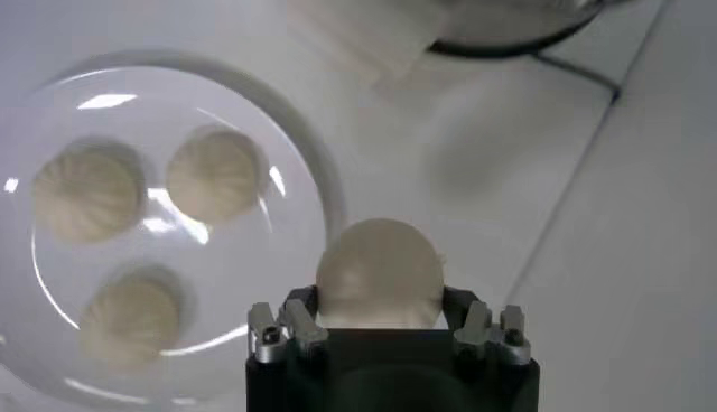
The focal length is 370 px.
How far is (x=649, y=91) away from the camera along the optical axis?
0.451 m

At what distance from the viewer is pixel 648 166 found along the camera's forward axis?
1.503 feet

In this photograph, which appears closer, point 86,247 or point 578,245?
point 86,247

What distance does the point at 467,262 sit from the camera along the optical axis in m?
0.425

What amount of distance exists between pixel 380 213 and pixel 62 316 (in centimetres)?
32.5

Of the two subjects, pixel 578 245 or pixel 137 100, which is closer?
pixel 137 100

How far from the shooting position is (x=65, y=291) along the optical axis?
345 millimetres

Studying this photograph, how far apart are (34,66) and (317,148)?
262 millimetres

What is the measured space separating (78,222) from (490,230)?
1.325 ft

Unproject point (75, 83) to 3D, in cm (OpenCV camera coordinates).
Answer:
(-24.7, -10.7, 31.3)

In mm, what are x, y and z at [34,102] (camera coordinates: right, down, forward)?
(-279, -89, 309)

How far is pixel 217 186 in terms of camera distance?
12.67 inches

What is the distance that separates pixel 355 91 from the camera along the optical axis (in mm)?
384

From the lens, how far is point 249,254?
0.371 m

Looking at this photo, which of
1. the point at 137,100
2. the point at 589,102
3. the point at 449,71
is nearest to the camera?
the point at 137,100

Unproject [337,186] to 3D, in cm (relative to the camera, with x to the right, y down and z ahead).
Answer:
(-2.6, -2.2, 38.9)

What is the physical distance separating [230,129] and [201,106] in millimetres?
32

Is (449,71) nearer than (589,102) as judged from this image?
Yes

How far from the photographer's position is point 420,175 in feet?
1.330

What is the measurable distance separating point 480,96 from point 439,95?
0.159ft

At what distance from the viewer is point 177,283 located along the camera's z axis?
1.187 feet

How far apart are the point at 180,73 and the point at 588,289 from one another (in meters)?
0.518

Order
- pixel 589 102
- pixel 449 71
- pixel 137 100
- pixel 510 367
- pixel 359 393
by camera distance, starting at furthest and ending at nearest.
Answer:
1. pixel 589 102
2. pixel 449 71
3. pixel 137 100
4. pixel 510 367
5. pixel 359 393
